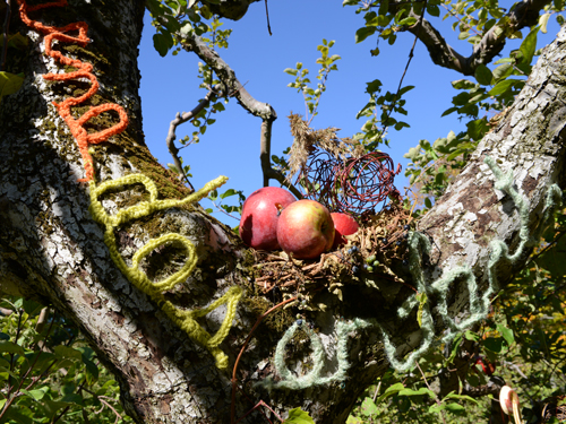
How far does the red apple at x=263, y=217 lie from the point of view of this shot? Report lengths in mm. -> It's about 594mm away.
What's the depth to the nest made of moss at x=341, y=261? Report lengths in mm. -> About 518mm from the camera.
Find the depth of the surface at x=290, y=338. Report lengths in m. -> The surface at x=290, y=338 sits about 0.512m away.
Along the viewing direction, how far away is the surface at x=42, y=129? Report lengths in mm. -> The surface at x=42, y=129 sits about 522mm away.
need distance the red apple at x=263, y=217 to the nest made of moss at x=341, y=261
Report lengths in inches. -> I get 4.9in.
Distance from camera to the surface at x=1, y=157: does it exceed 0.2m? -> Yes.
